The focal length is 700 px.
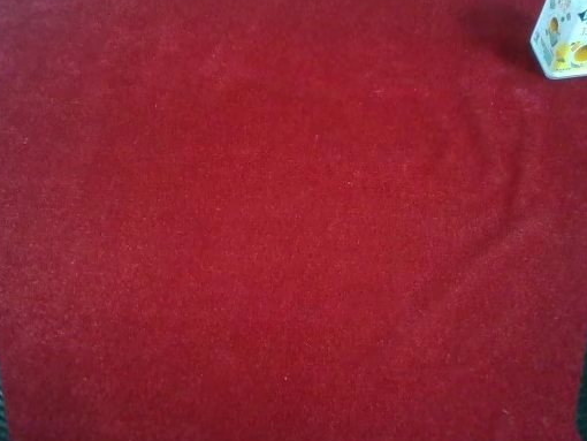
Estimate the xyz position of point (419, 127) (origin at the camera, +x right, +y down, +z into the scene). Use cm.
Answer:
(8.4, -6.2, 47.0)

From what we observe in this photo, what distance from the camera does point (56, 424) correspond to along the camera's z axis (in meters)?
0.354

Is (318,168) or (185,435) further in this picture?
(318,168)

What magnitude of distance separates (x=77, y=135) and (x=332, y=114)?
0.553ft

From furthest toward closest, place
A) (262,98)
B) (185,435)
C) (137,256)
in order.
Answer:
1. (262,98)
2. (137,256)
3. (185,435)

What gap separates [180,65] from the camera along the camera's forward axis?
1.617 feet

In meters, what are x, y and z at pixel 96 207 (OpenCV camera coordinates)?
(-0.120, -0.008, 0.426)

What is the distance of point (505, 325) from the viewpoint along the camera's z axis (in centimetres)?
39.4

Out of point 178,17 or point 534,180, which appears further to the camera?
point 178,17

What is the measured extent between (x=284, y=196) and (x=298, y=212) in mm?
15

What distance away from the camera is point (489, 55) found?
1.670ft

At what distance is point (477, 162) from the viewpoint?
17.94 inches

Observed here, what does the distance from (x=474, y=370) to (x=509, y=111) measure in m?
0.191

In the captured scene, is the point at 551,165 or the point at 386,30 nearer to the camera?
the point at 551,165

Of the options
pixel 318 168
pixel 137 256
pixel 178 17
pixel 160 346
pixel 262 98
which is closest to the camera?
pixel 160 346

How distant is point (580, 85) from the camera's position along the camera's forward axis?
0.496 m

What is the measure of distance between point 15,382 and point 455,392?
0.753 feet

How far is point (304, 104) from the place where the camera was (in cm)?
47.8

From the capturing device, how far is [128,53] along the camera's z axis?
1.629 ft

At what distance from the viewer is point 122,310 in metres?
0.390

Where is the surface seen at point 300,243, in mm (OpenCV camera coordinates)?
(4, 14, 418)

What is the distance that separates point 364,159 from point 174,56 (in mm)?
157

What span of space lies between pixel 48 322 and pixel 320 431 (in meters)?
0.159
